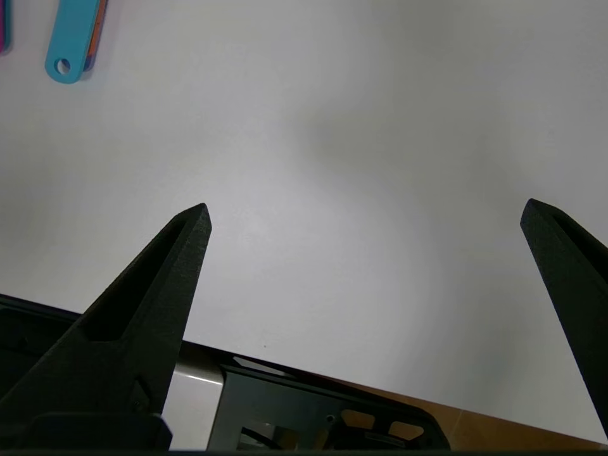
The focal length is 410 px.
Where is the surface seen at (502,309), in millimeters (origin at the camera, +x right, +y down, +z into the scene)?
(144, 59, 288)

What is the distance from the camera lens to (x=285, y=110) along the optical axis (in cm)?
26.7

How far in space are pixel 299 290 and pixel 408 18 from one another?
7.52 inches

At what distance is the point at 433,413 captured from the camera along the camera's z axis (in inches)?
14.90

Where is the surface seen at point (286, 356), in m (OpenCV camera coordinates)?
(-0.012, 0.094, 0.303)

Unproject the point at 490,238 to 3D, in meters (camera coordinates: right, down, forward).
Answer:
(0.130, 0.007, 0.278)

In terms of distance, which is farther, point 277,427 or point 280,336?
point 277,427

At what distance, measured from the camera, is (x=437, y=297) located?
0.946ft

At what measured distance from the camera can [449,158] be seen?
269mm

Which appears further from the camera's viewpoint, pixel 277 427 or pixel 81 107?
pixel 277 427

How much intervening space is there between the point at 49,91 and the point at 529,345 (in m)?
0.371

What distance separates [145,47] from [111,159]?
7.3 centimetres

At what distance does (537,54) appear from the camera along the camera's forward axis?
0.834 feet

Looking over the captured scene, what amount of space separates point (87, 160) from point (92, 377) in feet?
0.786

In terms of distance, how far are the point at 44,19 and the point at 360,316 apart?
0.905 ft

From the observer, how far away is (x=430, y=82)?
10.24 inches

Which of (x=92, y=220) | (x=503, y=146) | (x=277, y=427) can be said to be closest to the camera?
(x=503, y=146)

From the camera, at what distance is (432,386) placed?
0.304 meters

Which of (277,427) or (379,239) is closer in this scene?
(379,239)

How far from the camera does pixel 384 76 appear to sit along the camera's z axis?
261mm

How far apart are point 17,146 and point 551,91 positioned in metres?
0.348

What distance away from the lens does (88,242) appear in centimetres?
28.9

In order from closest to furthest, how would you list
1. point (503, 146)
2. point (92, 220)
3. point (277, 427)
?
point (503, 146) → point (92, 220) → point (277, 427)
